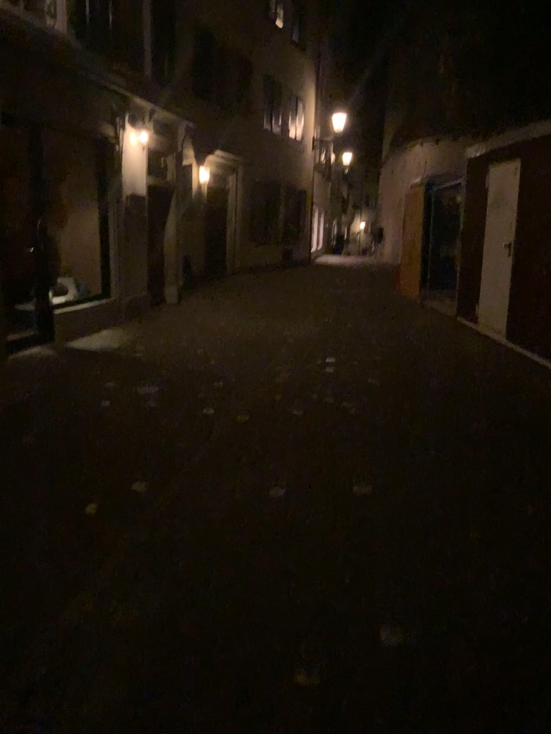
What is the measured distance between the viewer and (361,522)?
2.94 metres

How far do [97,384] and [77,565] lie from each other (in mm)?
2507

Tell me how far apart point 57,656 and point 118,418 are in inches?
89.3

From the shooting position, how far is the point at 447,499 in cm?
317

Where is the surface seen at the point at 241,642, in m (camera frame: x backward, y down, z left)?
(-2.15, 0.99, 0.12)

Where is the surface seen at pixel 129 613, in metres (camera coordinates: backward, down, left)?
(-2.29, 0.95, 0.54)

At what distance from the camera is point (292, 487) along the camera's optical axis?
3314 mm

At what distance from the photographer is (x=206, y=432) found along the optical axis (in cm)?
412

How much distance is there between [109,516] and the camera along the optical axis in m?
2.97

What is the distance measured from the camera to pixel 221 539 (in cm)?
280

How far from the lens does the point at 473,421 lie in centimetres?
434

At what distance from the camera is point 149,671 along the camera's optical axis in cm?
201

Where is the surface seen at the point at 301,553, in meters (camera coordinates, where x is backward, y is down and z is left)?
(-2.67, 0.85, -0.12)

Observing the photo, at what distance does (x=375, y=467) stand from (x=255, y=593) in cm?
137

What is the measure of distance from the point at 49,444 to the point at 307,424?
170 cm

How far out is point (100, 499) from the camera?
10.3ft
